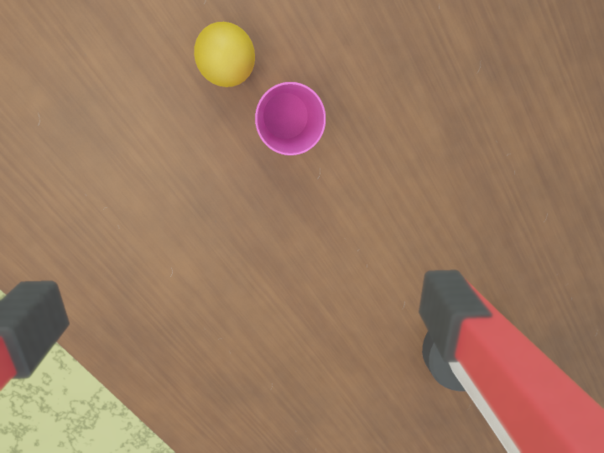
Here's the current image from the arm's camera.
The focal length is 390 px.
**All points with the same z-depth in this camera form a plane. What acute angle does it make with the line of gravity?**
71°.

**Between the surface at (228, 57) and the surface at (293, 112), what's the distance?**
70 millimetres.

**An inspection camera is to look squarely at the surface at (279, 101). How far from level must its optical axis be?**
90°.

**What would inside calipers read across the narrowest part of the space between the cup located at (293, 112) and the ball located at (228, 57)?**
18 millimetres.

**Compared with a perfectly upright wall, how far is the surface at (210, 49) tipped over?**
67°.

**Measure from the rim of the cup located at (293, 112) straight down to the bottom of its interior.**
54 millimetres.

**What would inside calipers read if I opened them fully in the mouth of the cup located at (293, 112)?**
45 millimetres.

